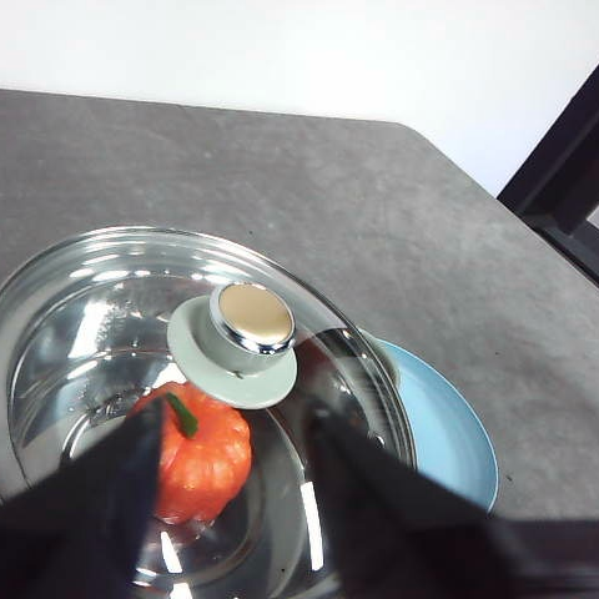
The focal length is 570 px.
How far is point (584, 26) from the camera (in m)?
1.175
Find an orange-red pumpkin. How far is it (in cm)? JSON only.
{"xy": [201, 456], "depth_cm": 31.3}
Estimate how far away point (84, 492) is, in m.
0.087
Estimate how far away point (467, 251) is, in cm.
83.9
